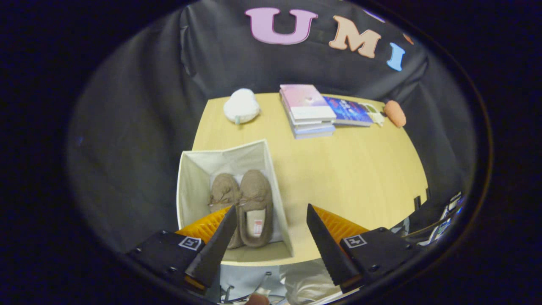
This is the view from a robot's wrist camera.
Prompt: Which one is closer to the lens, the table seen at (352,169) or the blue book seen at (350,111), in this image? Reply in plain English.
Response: Between the table seen at (352,169) and the blue book seen at (350,111), the lens is nearest to the table.

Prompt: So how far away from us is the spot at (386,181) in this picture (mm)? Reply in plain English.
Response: The spot at (386,181) lies at roughly 399 mm from the camera.

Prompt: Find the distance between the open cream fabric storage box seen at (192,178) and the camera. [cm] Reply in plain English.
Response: The open cream fabric storage box seen at (192,178) lies at roughly 28.5 cm from the camera.

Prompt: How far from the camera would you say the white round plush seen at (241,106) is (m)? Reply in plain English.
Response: The estimated depth of the white round plush seen at (241,106) from the camera is 0.453 m.

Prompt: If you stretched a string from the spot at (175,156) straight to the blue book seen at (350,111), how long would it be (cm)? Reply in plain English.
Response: From the spot at (175,156) to the blue book seen at (350,111) it is 84.4 cm.

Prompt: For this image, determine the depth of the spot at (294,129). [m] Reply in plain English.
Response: Looking through the camera, the spot at (294,129) is about 0.464 m away.

